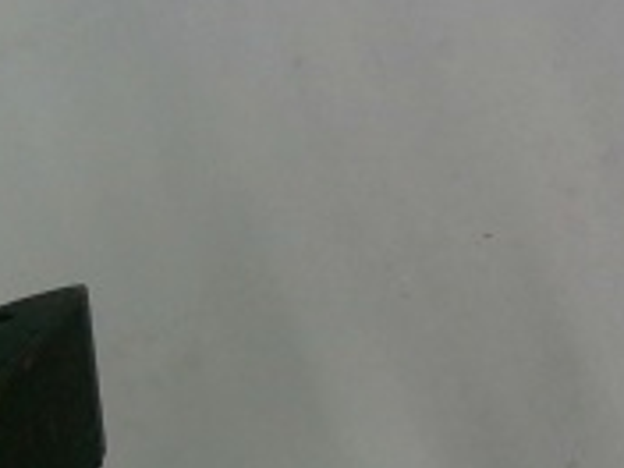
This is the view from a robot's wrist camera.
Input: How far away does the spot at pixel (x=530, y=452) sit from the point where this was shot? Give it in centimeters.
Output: 18.6 centimetres
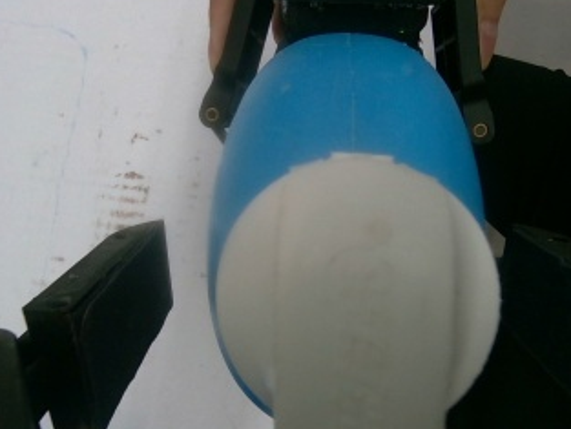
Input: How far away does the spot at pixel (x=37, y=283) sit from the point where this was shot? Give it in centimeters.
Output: 34.0 centimetres
